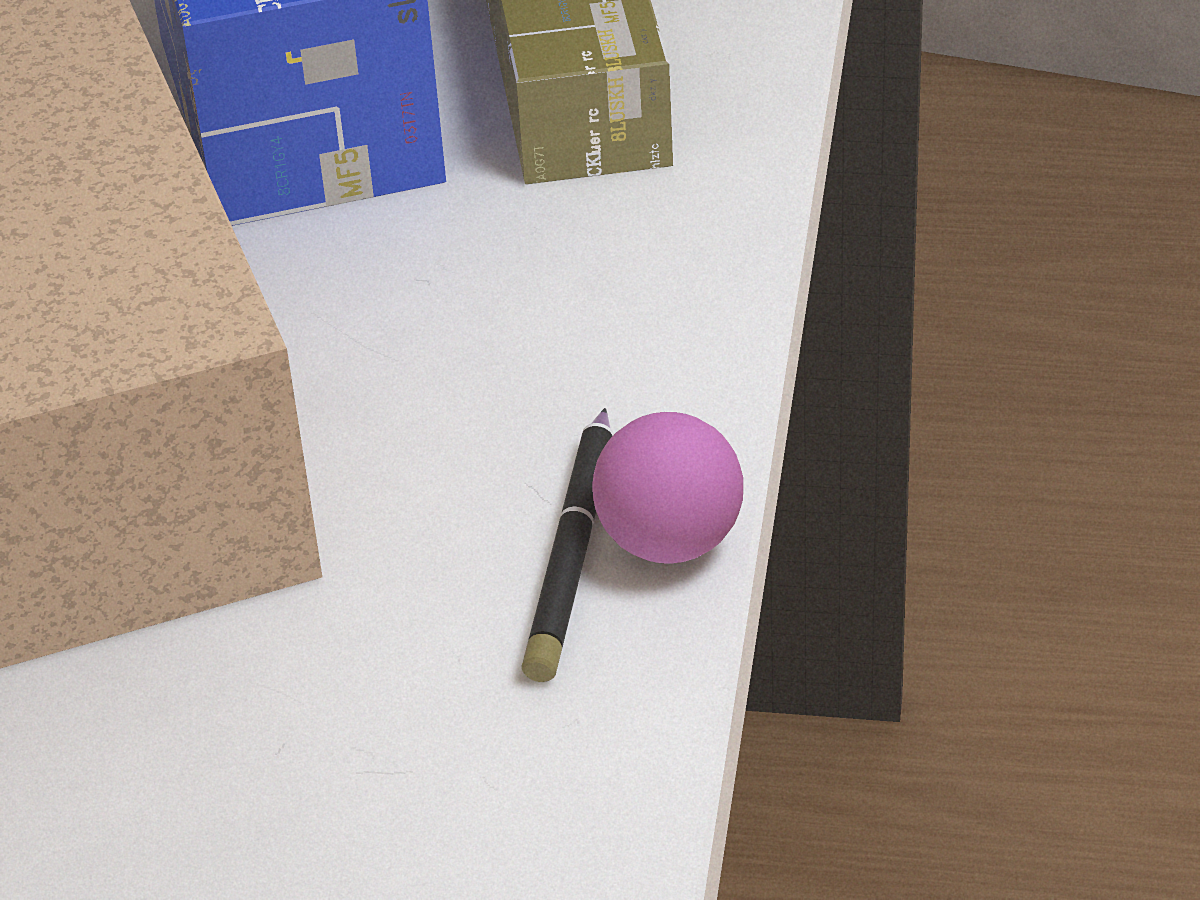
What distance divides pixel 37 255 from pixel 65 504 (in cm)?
7.0

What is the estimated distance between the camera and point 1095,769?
64.31 inches

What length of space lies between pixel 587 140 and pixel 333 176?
0.079 m

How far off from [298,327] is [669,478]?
0.159 m

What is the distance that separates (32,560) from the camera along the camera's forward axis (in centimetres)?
73.6

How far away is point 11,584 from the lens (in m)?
0.739

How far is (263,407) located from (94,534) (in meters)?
0.055

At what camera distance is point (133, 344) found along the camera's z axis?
0.725 metres

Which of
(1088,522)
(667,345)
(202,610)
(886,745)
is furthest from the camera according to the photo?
(1088,522)

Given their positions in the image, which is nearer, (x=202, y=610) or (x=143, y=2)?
(x=202, y=610)

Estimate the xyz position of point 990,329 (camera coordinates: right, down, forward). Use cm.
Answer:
(25.9, -8.0, 192.7)

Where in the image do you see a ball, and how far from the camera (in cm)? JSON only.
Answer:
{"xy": [668, 487], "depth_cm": 74.6}

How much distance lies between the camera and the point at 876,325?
1.477 m

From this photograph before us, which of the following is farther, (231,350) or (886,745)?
(886,745)

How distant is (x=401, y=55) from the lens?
87.1cm

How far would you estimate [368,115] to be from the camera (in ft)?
2.891

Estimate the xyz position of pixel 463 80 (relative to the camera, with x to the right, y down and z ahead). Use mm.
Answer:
(-44, -120, 948)

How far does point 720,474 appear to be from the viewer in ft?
2.466
